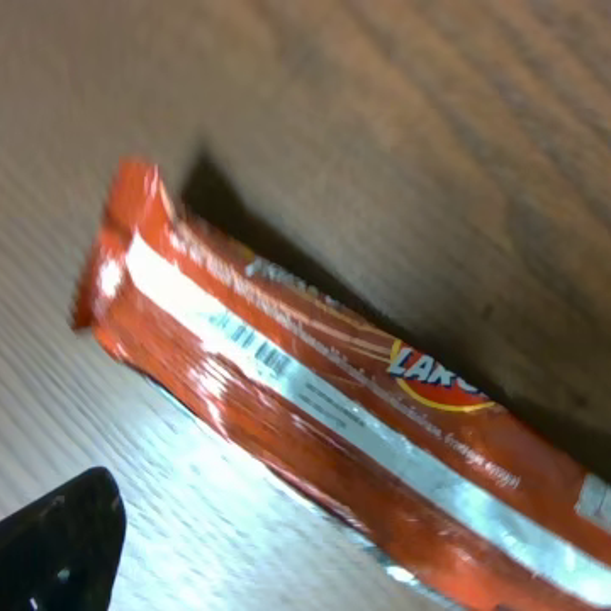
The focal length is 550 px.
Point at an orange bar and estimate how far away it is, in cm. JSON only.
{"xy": [355, 426], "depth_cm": 13.5}
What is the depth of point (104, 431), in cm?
16.4
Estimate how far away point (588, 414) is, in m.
0.15
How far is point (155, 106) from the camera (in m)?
0.16
